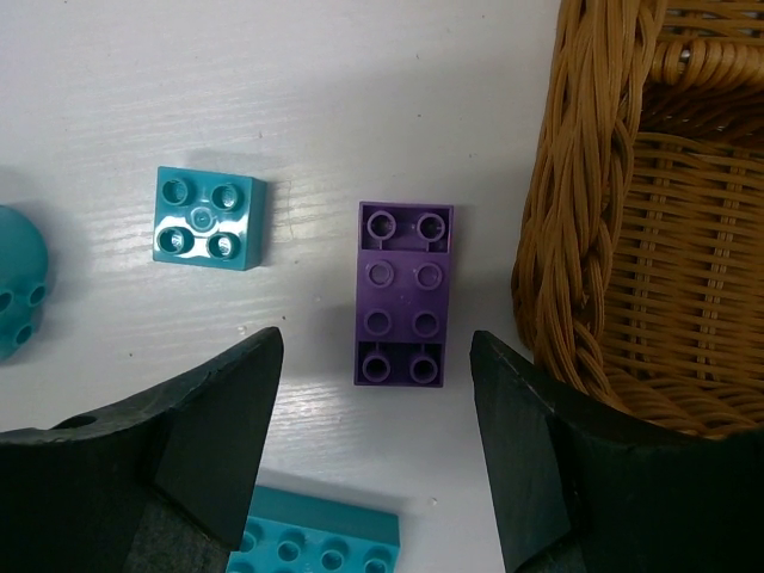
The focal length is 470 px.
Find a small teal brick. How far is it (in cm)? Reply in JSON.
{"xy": [205, 217], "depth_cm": 15.3}
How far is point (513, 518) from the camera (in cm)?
9.9
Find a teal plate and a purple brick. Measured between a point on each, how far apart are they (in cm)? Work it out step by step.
Teal plate: at (316, 538), depth ≈ 16.9 cm
Purple brick: at (405, 293), depth ≈ 15.8 cm
Offset across the image ≈ 9.5 cm
Depth offset = 16.9 - 15.8 = 1.1 cm
Distance = √(offset across the image² + depth offset²) = √(9.5² + 1.1²) = 9.6 cm
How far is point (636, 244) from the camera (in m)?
0.167
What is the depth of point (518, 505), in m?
0.095
